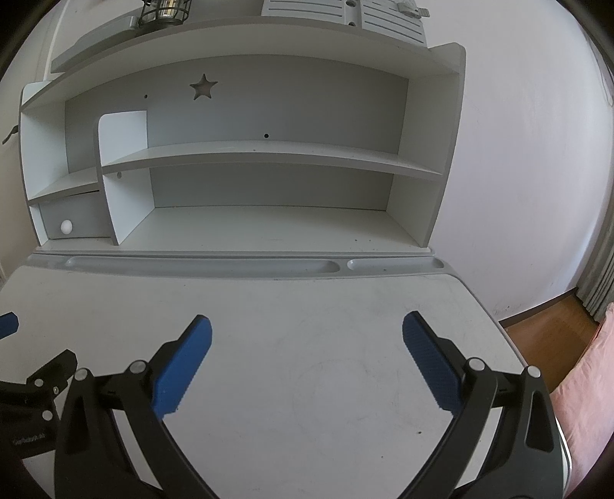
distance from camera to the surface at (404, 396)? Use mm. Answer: 149 millimeters
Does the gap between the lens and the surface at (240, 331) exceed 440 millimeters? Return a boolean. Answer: false
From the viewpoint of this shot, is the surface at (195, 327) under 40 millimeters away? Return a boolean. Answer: false
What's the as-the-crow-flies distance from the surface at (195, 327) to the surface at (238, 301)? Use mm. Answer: 131 millimeters
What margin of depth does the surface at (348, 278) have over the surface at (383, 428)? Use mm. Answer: 142 millimeters
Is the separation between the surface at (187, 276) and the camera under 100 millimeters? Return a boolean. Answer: false
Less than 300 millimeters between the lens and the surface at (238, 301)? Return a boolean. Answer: true
